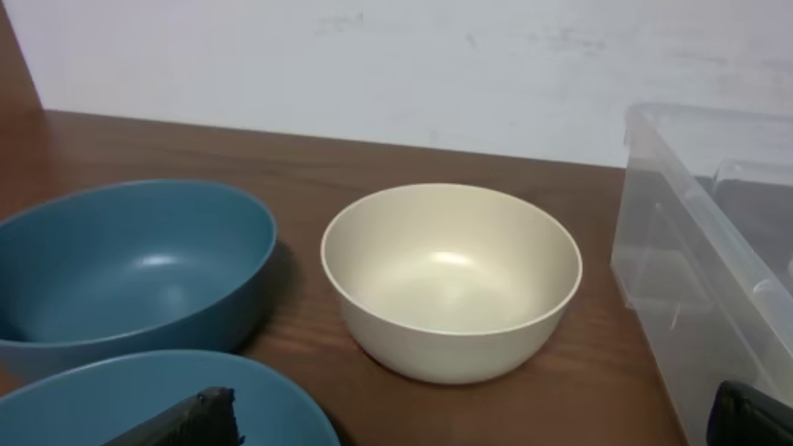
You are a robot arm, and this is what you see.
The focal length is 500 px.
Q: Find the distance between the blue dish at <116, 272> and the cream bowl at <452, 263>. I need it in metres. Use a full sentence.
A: The distance of the blue dish at <116, 272> from the cream bowl at <452, 263> is about 0.247 m.
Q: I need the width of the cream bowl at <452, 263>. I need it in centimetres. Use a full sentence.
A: To fit around the cream bowl at <452, 263>, the fingers should spread 15.6 cm.
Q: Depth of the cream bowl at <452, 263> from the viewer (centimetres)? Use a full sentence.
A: The cream bowl at <452, 263> lies at roughly 39.9 cm from the camera.
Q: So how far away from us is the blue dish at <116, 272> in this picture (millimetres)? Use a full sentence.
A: The blue dish at <116, 272> appears at a camera distance of 356 mm.
